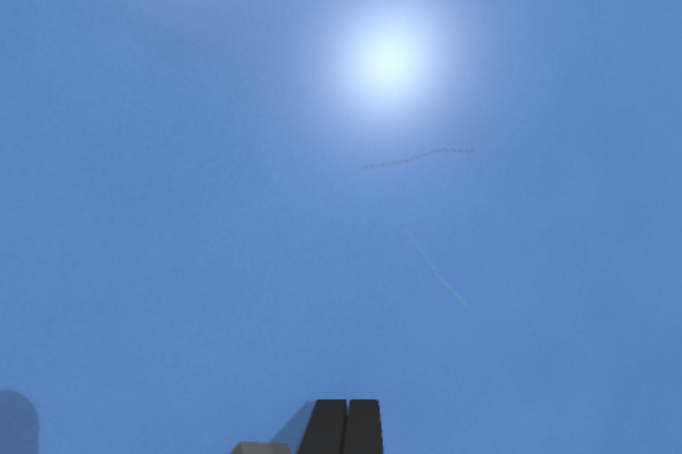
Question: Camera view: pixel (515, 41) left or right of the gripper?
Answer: right

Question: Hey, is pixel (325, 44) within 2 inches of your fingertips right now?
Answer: no

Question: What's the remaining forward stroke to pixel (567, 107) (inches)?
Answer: about 2.0 inches

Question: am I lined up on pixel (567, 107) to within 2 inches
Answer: no

